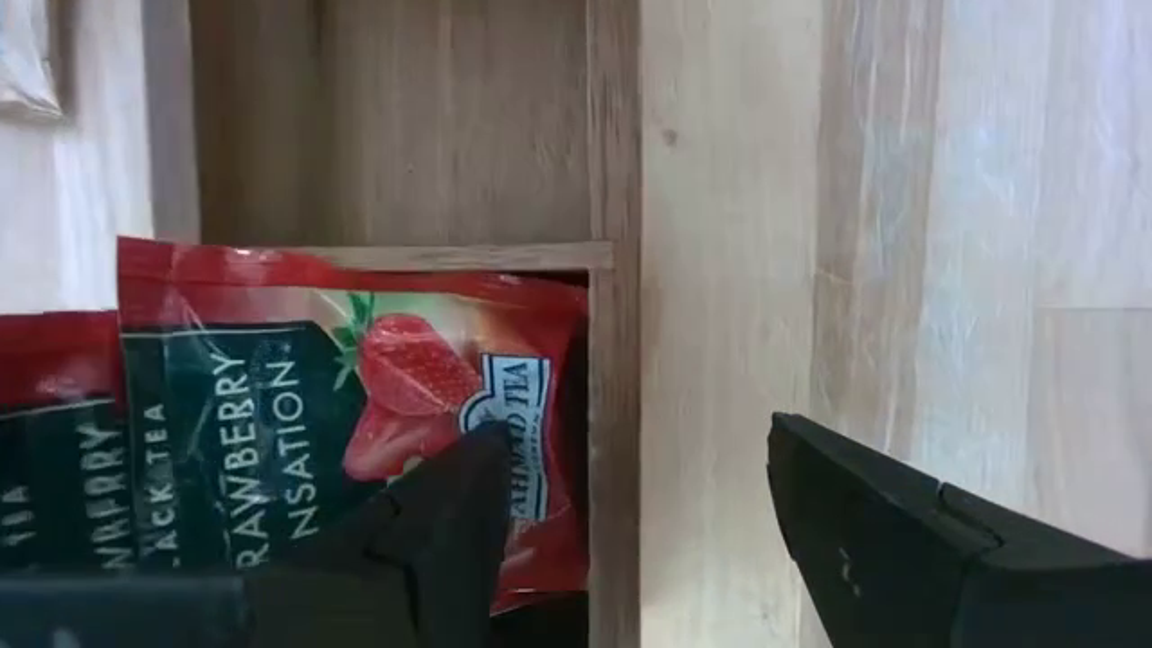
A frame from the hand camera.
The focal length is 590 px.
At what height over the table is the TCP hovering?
0.024 meters.
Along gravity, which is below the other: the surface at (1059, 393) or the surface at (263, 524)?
The surface at (1059, 393).
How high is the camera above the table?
0.131 meters.
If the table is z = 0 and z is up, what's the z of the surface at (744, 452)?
0.000 meters.
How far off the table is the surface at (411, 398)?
0.041 meters.
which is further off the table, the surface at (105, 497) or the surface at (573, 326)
The surface at (105, 497).
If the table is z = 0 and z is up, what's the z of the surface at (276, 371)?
0.049 meters.
